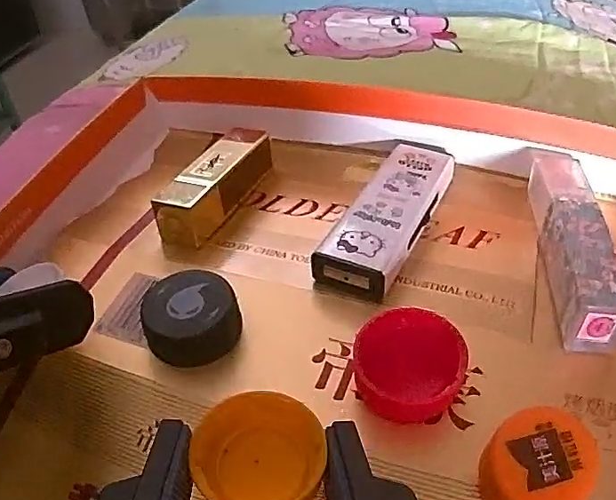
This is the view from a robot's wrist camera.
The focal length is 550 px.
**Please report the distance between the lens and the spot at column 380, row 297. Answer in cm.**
16.8 cm.

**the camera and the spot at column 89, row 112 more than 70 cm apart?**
No.

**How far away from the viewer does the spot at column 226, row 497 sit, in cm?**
10.5 cm.

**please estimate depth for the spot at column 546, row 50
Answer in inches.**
12.5 in.

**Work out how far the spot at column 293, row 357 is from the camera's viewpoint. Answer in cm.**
15.7 cm.

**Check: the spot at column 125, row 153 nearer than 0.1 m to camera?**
No.

